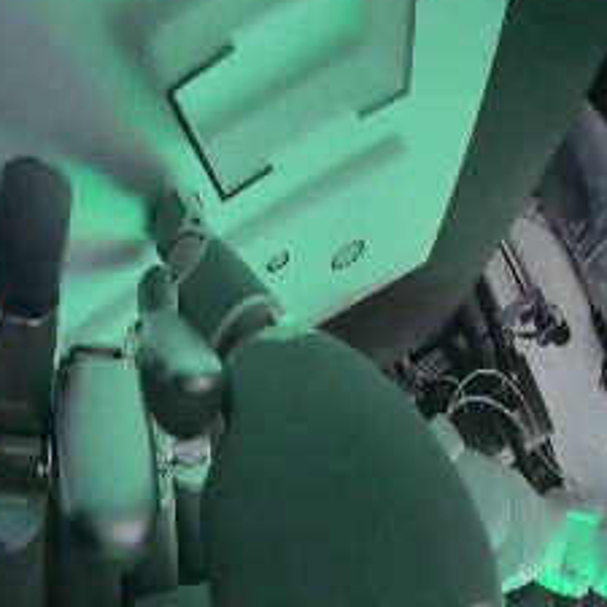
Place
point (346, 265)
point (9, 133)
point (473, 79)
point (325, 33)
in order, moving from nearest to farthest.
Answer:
point (9, 133)
point (325, 33)
point (473, 79)
point (346, 265)

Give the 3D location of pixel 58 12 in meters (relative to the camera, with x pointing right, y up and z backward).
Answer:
(-0.049, 0.053, -0.058)

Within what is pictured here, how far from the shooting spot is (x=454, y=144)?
18.9cm

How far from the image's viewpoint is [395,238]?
24.0 cm

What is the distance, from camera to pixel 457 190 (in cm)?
23.7

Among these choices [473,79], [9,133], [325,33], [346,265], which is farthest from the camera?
[346,265]

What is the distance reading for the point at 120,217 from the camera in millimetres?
114

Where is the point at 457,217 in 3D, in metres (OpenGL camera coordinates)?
(0.120, 0.055, -0.274)

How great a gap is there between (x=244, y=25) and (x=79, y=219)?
0.071 metres

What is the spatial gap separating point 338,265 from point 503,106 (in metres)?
0.121

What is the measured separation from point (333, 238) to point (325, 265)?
2.2 centimetres

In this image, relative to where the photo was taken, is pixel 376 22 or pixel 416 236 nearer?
pixel 376 22

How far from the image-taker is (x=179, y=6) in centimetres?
7.6

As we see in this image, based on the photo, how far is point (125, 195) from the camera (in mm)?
109

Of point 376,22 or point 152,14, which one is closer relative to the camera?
point 152,14

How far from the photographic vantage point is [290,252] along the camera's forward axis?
0.180m

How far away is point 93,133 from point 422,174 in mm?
163

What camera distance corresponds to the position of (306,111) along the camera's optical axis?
0.111 m

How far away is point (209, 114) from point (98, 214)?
1.78 inches

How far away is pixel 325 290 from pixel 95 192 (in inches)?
6.49

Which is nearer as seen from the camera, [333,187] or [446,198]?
[333,187]

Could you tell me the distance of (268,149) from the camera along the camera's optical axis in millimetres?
109

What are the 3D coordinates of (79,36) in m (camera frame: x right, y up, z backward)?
(-0.048, 0.052, -0.066)
